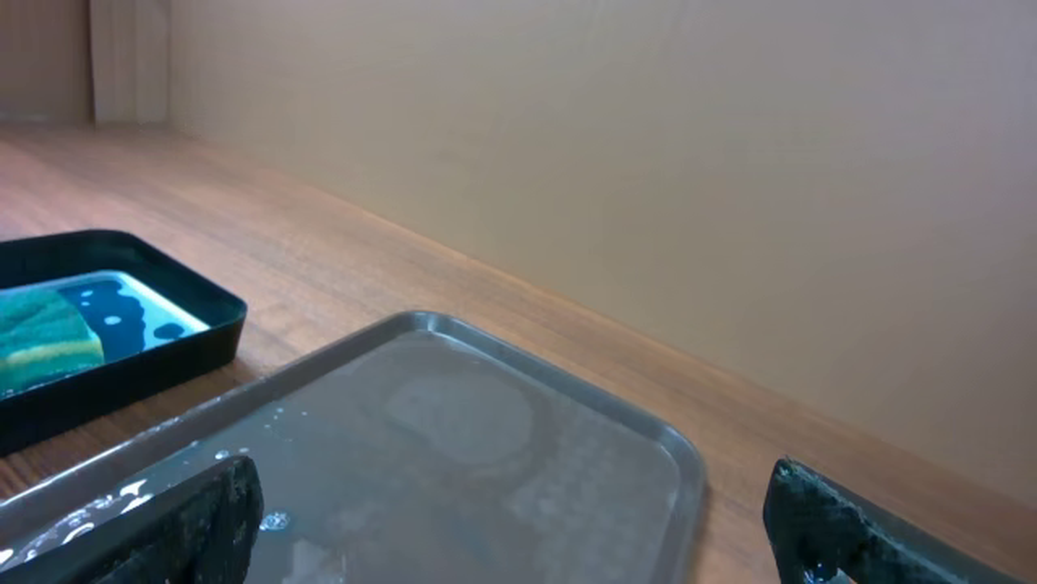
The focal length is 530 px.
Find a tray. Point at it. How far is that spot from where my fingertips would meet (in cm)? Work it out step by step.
Where the fingertips would meet: pixel (512, 483), depth ~ 9.5 cm
Tray: pixel (459, 469), depth ~ 35.8 cm
Forward = object depth - fingertip depth = 35.8 - 9.5 = 26.3 cm
Right of the fingertips ~ -3.7 cm
Down from the fingertips ~ 8.7 cm
Total distance = sqrt(forward**2 + right**2 + down**2) = sqrt(26.3**2 + (-3.7)**2 + 8.7**2) = 27.9 cm
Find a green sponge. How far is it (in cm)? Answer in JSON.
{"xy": [49, 339], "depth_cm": 33.1}
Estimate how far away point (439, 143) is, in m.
0.70
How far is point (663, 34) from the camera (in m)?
0.54
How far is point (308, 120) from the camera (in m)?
0.79
